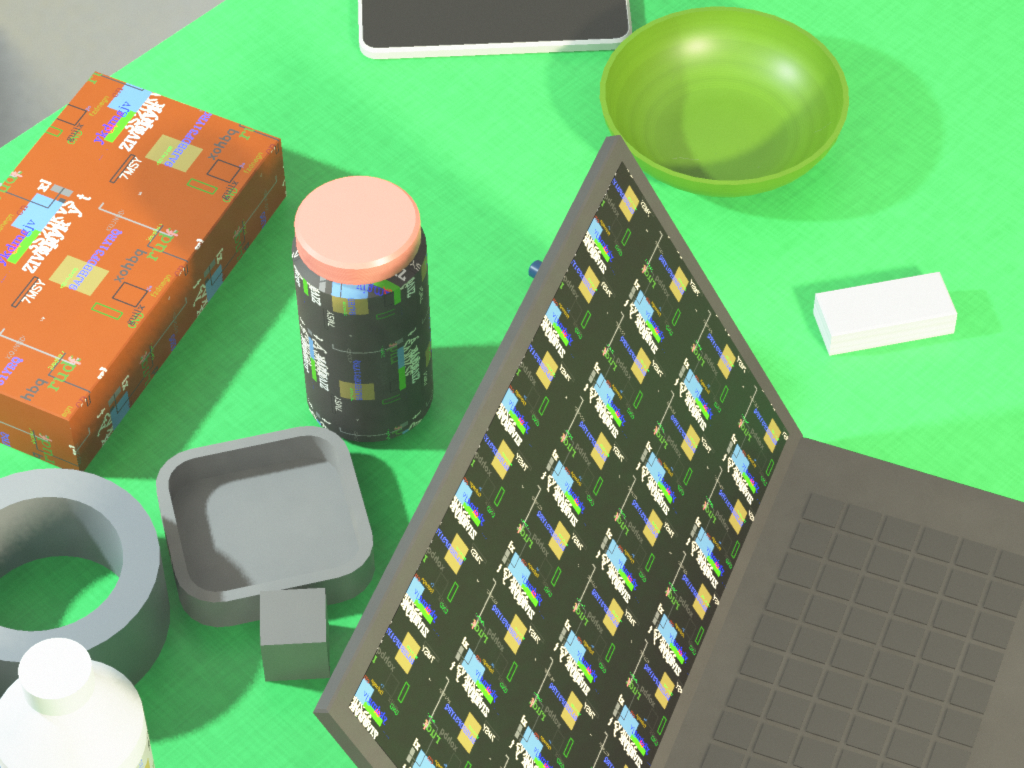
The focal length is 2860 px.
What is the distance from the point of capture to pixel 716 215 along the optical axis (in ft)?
4.982

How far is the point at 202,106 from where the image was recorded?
157.2 cm

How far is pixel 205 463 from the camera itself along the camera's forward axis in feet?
4.590

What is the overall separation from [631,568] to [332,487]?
0.190 meters

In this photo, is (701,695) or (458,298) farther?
(458,298)

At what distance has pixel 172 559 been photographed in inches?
53.38

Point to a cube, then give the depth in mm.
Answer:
(294,634), 1317 mm

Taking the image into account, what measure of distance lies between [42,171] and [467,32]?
26.1cm

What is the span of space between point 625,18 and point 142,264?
33.0cm

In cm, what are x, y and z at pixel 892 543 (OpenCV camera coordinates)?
(18.2, 7.6, 136.8)

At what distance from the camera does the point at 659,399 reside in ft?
4.293

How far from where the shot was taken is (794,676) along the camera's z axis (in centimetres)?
132.1

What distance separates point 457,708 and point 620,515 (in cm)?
14.7

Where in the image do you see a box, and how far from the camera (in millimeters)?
[117, 255], 1443 millimeters

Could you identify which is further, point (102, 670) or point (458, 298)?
point (458, 298)

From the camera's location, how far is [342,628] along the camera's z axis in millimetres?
1355

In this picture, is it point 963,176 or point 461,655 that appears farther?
point 963,176

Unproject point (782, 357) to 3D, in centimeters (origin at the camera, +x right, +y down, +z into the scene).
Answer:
(13.8, -1.3, 145.7)

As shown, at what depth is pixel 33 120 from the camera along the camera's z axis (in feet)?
9.206
